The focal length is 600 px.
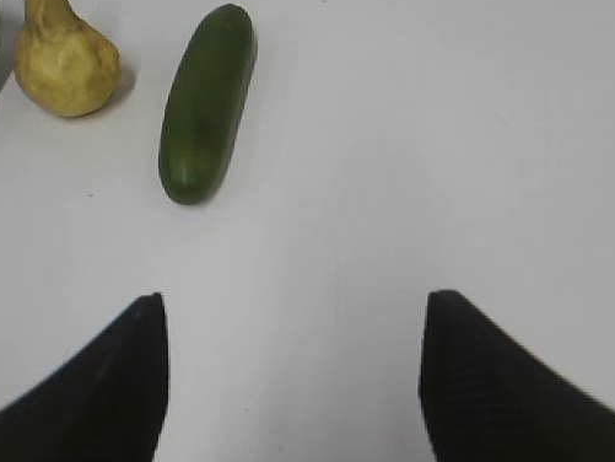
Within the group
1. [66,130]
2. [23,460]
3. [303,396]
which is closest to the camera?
[23,460]

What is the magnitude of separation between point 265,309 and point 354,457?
98 mm

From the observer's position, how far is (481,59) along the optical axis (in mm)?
486

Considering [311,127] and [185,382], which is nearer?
[185,382]

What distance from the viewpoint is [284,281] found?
0.379 metres

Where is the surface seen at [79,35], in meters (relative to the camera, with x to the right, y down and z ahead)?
(-0.154, -0.132, 0.401)

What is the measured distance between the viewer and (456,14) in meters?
0.515

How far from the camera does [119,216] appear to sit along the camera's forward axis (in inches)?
15.74

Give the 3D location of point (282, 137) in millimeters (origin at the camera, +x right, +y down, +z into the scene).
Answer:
(-18, -69, 440)

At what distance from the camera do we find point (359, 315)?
36.9cm

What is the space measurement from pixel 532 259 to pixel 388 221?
3.69 inches

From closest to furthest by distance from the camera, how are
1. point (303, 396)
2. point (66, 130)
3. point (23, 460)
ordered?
point (23, 460)
point (303, 396)
point (66, 130)

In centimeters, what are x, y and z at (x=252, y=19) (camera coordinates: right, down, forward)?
(-4.7, -18.0, 50.6)

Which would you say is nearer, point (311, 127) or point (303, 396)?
point (303, 396)

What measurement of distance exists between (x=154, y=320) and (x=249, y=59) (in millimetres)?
389

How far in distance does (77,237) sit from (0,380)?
0.096 metres

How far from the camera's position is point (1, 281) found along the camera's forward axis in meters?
0.372

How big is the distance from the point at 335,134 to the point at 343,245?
9.4 cm

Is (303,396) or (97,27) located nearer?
(303,396)

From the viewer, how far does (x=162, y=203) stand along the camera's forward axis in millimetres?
407

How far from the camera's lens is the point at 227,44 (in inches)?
17.49

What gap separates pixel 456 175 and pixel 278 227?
132mm

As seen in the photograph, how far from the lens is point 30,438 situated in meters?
0.073
